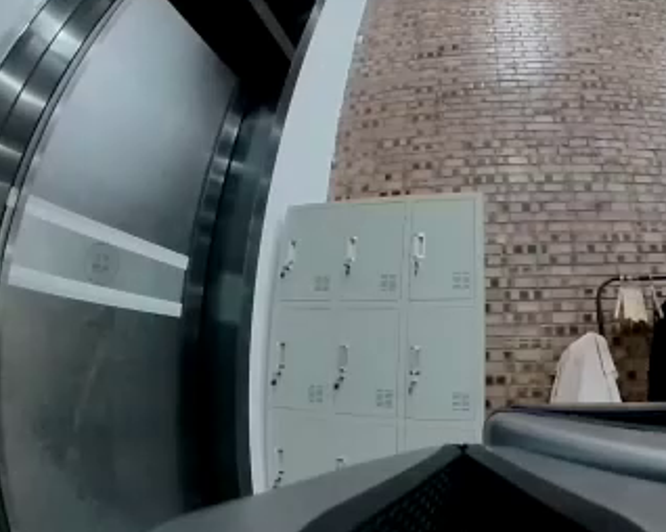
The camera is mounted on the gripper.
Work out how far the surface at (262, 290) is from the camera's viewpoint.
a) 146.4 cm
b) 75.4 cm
a)
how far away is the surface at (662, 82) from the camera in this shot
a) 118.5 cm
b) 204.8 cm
a)
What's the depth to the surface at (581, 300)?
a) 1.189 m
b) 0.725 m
a)
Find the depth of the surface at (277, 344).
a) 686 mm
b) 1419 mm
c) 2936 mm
b)
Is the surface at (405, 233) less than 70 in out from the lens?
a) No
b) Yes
b)
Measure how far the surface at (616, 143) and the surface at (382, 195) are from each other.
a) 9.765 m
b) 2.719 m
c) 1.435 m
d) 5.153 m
c)
